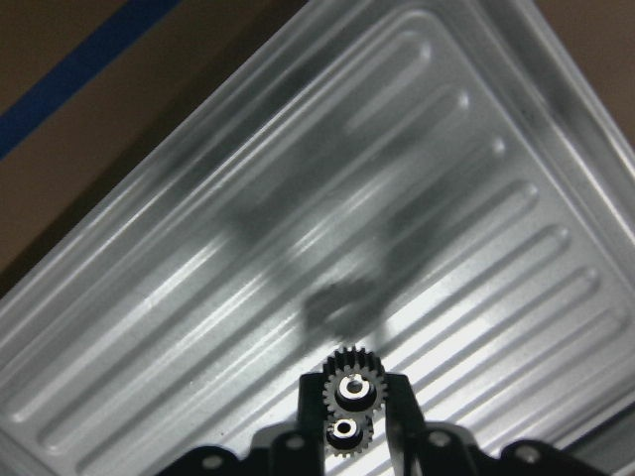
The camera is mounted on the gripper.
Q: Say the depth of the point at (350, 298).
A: 168 millimeters
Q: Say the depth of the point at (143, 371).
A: 176 millimeters
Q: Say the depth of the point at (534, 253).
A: 163 millimeters
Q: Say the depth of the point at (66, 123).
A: 153 millimeters
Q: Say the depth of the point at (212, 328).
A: 171 millimeters
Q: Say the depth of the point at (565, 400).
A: 179 millimeters
